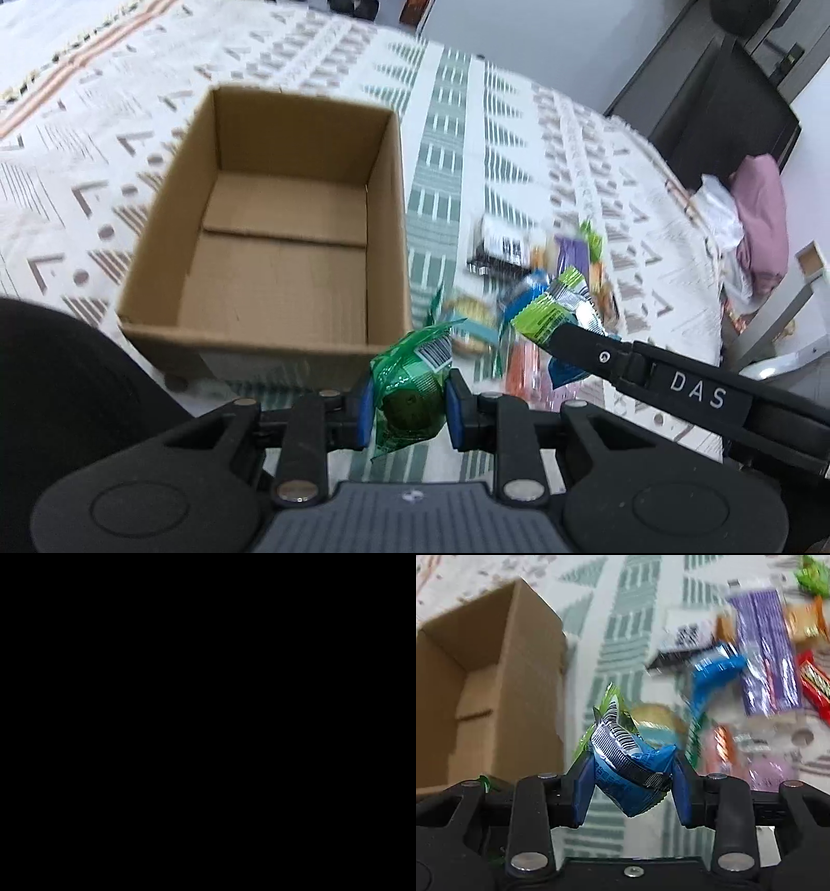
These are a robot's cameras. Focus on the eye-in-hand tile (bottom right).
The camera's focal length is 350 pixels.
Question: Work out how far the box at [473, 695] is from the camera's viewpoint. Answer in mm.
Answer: Roughly 386mm.

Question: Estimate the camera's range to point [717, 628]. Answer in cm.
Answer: Roughly 29.1cm.

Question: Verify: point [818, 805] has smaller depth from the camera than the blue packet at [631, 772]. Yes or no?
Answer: Yes.

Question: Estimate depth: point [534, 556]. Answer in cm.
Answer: Roughly 53.8cm.

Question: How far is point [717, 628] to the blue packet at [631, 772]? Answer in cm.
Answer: Roughly 20.5cm.

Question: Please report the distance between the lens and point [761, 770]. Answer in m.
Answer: Roughly 0.228m.

